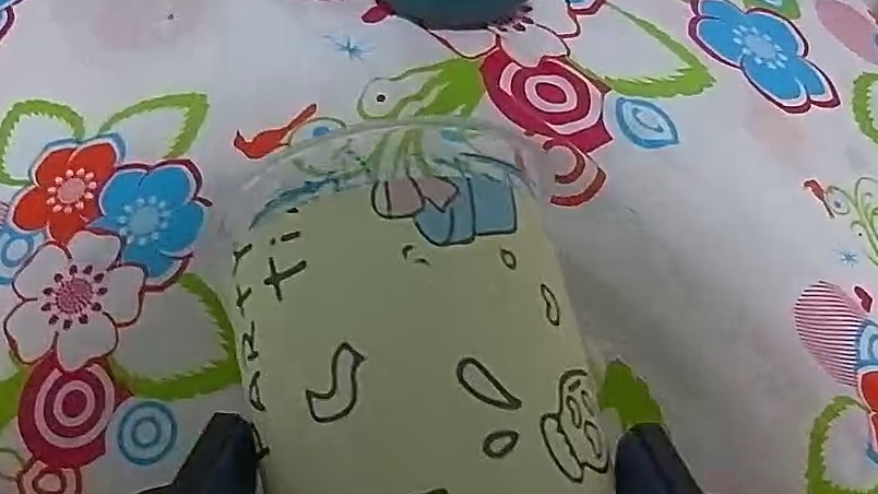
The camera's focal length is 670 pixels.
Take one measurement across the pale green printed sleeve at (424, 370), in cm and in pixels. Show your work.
Physical span: about 5.6 cm
Edges: (258, 421), (574, 325)
Apparent span = sqrt((574 - 258)^2 + (421 - 325)^2) = 330 px
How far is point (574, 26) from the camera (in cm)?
26.2
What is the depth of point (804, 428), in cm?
16.8
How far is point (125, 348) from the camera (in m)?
0.157
